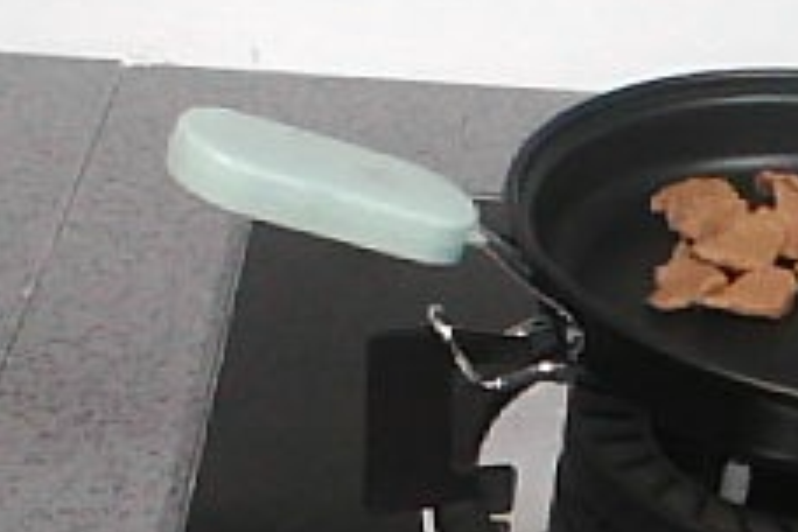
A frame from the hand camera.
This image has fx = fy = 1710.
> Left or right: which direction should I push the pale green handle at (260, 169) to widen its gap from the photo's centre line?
left
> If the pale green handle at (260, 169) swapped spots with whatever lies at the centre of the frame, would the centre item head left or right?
left
